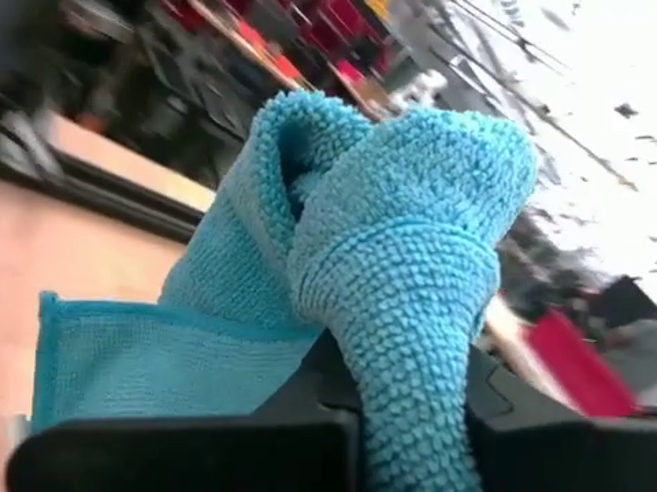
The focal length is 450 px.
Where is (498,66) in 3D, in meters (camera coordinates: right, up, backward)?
(1.776, 1.874, -4.542)

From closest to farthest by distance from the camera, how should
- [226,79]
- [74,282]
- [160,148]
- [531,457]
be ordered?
[531,457]
[74,282]
[160,148]
[226,79]

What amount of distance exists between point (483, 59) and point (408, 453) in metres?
5.24

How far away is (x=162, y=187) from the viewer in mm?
685

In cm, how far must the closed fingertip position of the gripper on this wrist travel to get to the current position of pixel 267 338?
4.2

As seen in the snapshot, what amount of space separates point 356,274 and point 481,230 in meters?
0.03

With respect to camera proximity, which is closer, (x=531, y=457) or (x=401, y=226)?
(x=531, y=457)

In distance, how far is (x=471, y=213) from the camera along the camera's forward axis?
0.295 ft

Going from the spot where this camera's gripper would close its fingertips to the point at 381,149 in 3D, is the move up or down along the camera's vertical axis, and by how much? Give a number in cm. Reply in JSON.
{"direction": "up", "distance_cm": 3.9}

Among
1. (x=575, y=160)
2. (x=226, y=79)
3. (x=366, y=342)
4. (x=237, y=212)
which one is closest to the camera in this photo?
(x=366, y=342)

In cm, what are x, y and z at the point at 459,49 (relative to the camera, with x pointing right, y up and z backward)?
(142.3, 213.5, -476.1)

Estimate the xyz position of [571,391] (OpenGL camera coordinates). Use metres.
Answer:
(1.160, -0.696, -2.057)

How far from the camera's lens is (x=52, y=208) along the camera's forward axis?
1.654ft

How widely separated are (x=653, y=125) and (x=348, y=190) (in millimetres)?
4662

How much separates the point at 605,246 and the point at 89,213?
431.9 cm

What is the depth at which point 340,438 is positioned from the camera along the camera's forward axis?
0.127 ft

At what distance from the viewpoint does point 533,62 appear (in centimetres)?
433.3

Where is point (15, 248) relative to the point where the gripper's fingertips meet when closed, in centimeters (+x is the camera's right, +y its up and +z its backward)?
(-31.6, 1.7, -32.7)

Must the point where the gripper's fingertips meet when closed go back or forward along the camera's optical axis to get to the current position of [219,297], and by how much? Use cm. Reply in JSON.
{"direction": "forward", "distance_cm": 3.0}

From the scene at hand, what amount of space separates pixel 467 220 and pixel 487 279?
0.041 ft

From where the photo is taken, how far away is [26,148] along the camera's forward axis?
19.42 inches

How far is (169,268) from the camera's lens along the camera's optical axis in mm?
582

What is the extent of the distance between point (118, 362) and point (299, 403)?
0.319ft

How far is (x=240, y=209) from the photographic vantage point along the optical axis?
0.13 m

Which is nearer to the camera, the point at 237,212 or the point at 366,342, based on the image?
the point at 366,342

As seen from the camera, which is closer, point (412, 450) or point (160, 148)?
point (412, 450)

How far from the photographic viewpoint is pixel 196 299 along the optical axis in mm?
142
